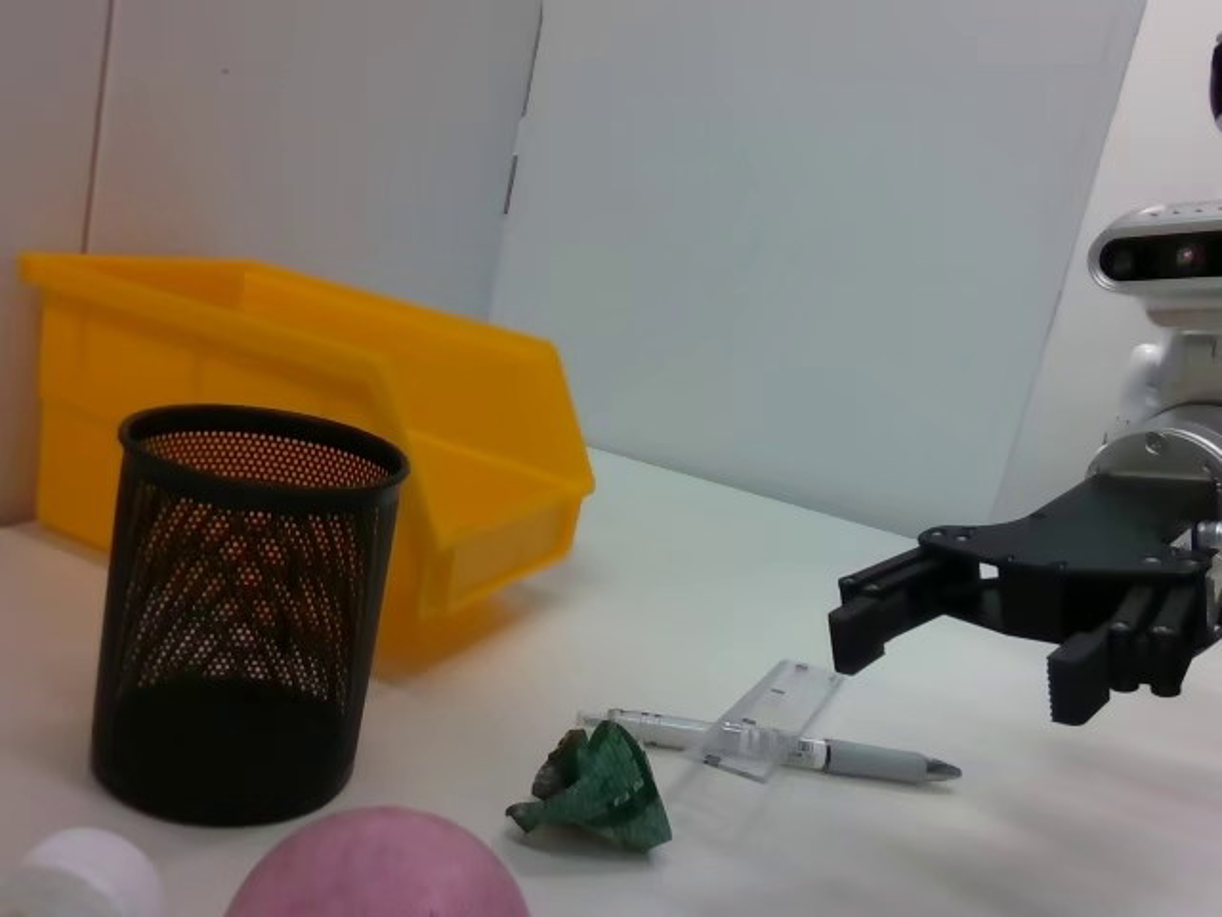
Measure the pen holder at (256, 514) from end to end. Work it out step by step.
True size ≈ 12.8 cm
Endpoints: (228, 824), (267, 411)
Size in pixels = √((267 - 228)² + (824 - 411)²) = 415 px
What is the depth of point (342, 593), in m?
0.333
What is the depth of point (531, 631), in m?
0.515
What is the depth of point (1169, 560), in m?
0.313
